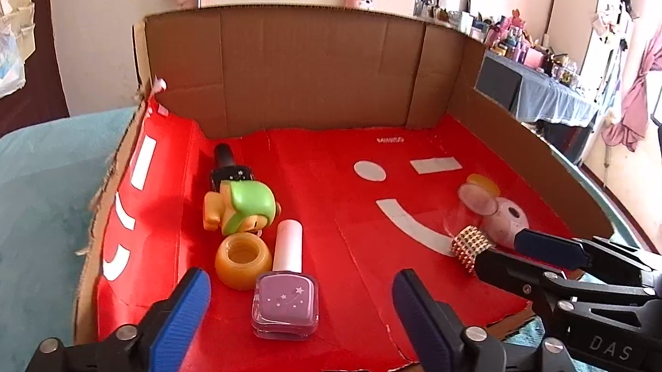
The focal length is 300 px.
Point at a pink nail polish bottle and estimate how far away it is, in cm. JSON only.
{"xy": [284, 311], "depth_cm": 14.2}
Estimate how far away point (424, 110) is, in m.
0.34
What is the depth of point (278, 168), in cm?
25.9
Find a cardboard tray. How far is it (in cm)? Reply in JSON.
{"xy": [369, 69], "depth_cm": 28.6}
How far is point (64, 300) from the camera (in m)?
0.14
